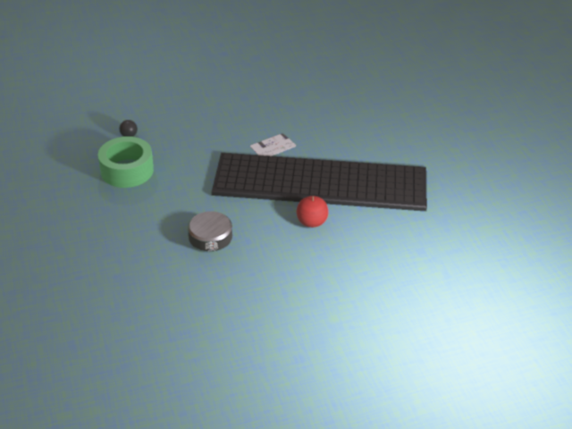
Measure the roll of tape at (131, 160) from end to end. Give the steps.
True size ≈ 10.6 cm
Edge pixels: (100, 164), (152, 159)
Apparent size = √((152 - 100)² + (164 - 159)²) = 52 px
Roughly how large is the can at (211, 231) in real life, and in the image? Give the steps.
True size ≈ 8.3 cm
Edge pixels: (188, 231), (231, 231)
Apparent size = 231 - 188 = 43 px
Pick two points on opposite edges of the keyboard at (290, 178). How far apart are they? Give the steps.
True size ≈ 43.4 cm
Edge pixels: (215, 173), (426, 189)
Apparent size = √((426 - 215)² + (189 - 173)²) = 212 px
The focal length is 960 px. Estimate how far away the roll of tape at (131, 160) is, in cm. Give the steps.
Distance = focal length · true size / apparent size = 960 · 10.6 / 52 = 195.7 cm
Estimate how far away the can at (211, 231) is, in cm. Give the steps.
Distance = focal length · true size / apparent size = 960 · 8.3 / 43 = 185.3 cm
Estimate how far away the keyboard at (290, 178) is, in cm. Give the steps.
Distance = focal length · true size / apparent size = 960 · 43.4 / 212 = 196.5 cm
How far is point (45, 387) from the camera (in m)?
1.58
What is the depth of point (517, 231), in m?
1.87
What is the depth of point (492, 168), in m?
2.02
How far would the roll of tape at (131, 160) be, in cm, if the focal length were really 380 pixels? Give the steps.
Distance = focal length · true size / apparent size = 380 · 10.6 / 52 = 77.5 cm
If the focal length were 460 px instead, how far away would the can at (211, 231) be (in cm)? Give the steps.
Distance = focal length · true size / apparent size = 460 · 8.3 / 43 = 88.8 cm
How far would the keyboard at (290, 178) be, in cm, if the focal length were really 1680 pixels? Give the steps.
Distance = focal length · true size / apparent size = 1680 · 43.4 / 212 = 343.9 cm
